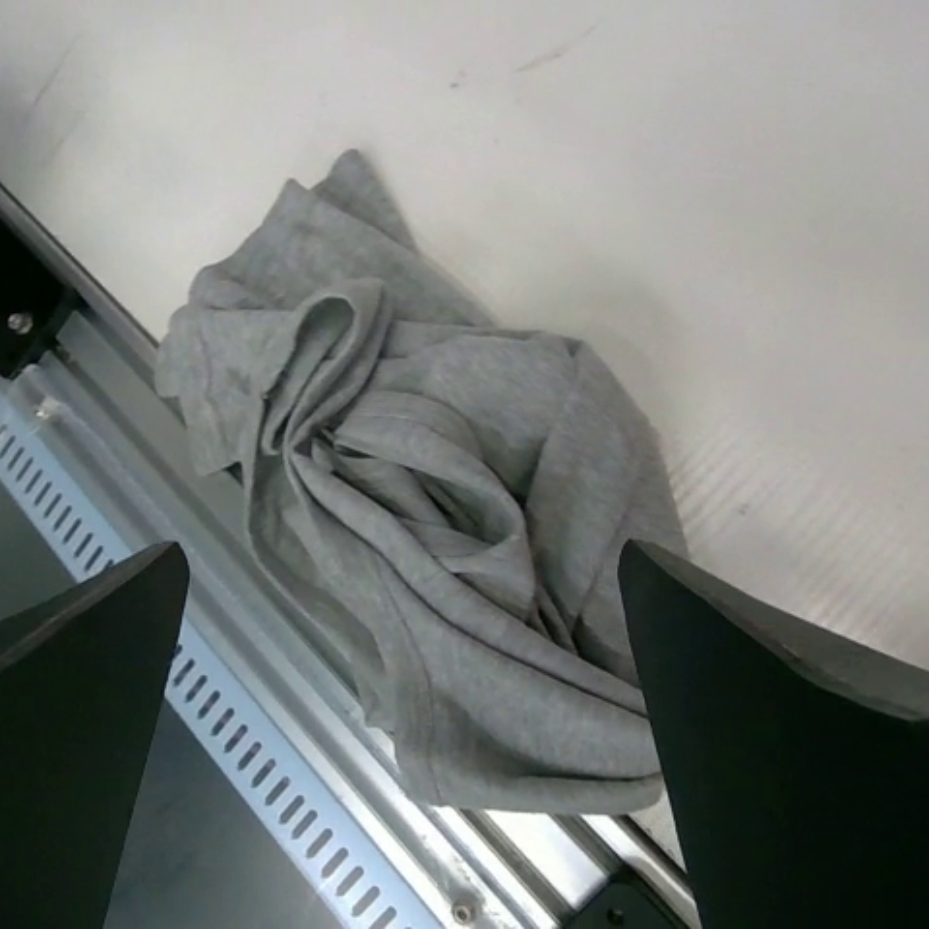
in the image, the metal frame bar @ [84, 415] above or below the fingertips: Above
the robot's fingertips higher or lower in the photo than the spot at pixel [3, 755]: Higher
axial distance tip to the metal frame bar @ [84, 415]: 22.1 cm
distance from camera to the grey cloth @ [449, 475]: 27.8 cm
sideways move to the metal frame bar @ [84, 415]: Left by 18.6 cm
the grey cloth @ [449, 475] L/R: Right
